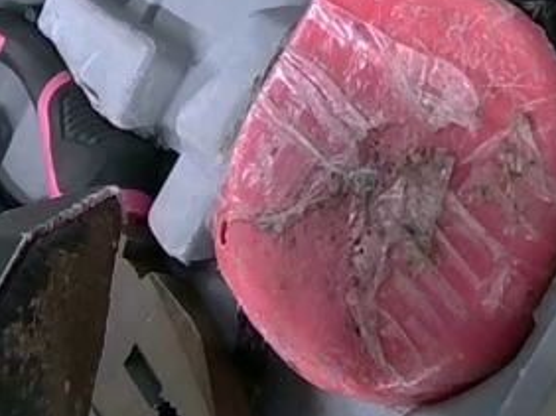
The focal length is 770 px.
real distance the surface at 278,257 to the pink tape measure at 403,186 - 23mm.
range to the pink tape measure at 403,186 - 100mm.
the surface at 28,48 distance from viewpoint - 182mm.
the surface at 133,178 to the surface at 75,87 dist - 31mm.
more remote of the surface at 487,253 and the surface at 75,87 - The surface at 75,87.
farther from viewpoint the surface at 389,115 vs the surface at 133,178 - The surface at 133,178.
